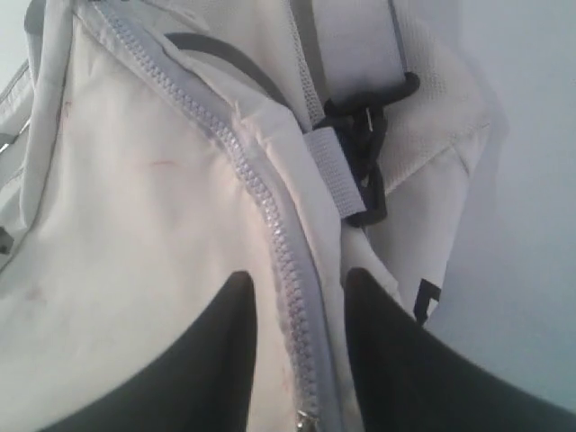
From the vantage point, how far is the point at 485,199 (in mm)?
203

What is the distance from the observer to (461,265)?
0.203 metres

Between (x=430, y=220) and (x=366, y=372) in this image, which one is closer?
(x=366, y=372)

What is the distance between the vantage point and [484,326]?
0.194m

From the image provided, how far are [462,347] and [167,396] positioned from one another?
166 mm

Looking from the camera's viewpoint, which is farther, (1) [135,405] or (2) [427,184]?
(2) [427,184]

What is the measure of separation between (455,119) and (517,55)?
4.4 cm

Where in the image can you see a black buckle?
[364, 161]

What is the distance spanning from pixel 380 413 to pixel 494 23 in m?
0.201

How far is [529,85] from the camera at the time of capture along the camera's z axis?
0.667ft

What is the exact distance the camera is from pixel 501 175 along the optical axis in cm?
20.2

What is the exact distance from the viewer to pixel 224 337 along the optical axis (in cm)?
8.5

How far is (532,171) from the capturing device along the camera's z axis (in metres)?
0.196

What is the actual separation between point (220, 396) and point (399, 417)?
2.9 cm

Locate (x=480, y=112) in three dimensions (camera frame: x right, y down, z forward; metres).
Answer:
(0.088, -0.038, 0.203)

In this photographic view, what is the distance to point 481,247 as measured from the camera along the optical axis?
20.1 centimetres

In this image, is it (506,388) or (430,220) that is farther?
(430,220)

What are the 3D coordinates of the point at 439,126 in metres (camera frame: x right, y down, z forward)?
(0.069, -0.031, 0.201)
